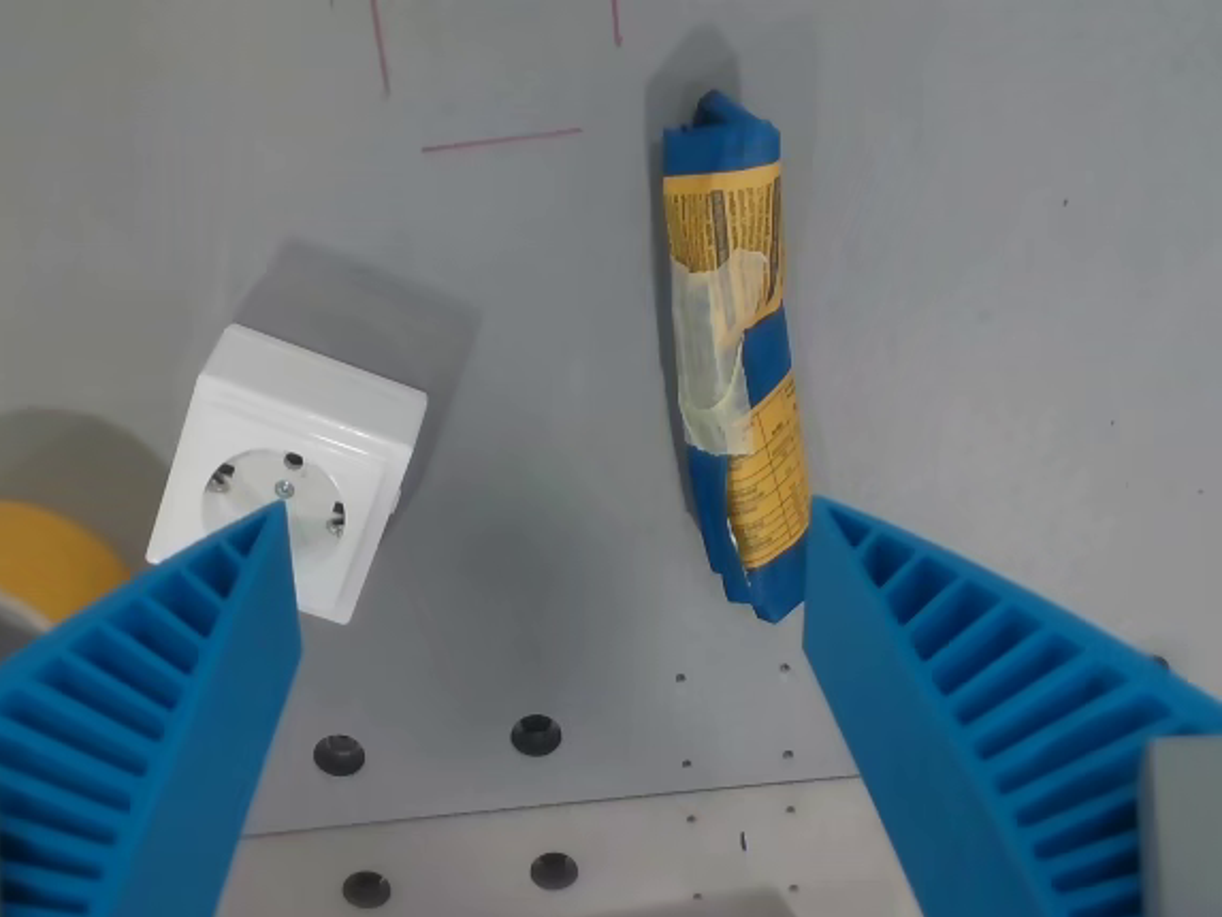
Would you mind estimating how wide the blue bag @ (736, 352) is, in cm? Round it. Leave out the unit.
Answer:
3
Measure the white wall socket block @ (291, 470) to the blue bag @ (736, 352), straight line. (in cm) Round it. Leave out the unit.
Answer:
13
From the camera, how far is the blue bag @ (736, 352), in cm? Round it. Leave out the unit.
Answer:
36
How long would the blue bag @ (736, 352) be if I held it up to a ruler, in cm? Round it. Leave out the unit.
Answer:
15
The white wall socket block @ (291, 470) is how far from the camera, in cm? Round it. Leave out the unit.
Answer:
37
